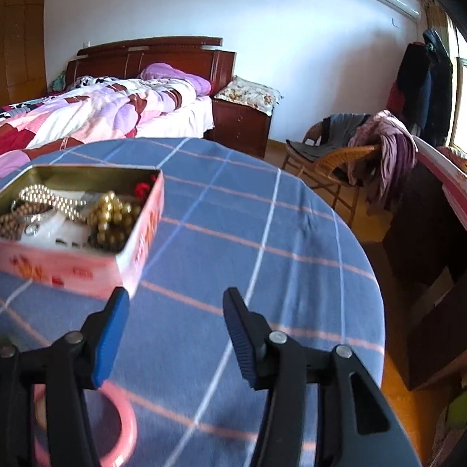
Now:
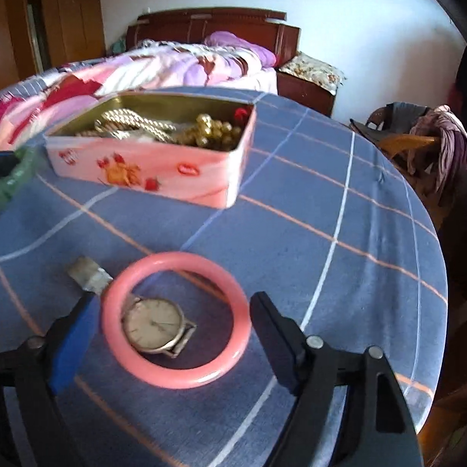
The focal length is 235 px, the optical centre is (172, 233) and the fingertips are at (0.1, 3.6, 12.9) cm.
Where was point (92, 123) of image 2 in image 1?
[9, 205]
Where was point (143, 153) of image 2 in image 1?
[44, 257]
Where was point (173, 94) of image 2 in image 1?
[84, 166]
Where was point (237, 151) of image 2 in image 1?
[126, 249]
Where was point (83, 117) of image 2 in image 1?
[1, 197]
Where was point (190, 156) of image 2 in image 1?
[81, 262]
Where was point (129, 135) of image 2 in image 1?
[41, 218]
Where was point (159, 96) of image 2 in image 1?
[72, 167]
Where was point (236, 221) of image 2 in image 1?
[135, 313]
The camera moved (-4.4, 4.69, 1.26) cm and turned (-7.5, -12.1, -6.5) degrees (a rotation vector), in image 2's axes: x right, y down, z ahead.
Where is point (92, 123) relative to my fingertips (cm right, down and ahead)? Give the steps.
In image 1: (9, 205)
Lens distortion: too large to triangulate
Depth by eye ≈ 26.6 cm
Right of the camera ≈ -10.3 cm
Down from the camera ≈ -14.2 cm
From the fingertips = (right, down, depth) − fingertips = (-10.3, -14.2, 26.6) − (0.1, 3.6, 12.9) = (-10.4, -17.8, 13.7) cm
Would closing now pinch that exact spot? no
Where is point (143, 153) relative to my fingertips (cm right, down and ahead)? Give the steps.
In image 1: (44, 257)
Lens distortion: too large to triangulate
Depth by eye ≈ 16.9 cm
Right of the camera ≈ -2.2 cm
Down from the camera ≈ -6.0 cm
From the fingertips = (right, down, depth) − fingertips = (-2.2, -6.0, 16.9) − (0.1, 3.6, 12.9) = (-2.3, -9.6, 4.0) cm
Would closing now pinch that exact spot? no
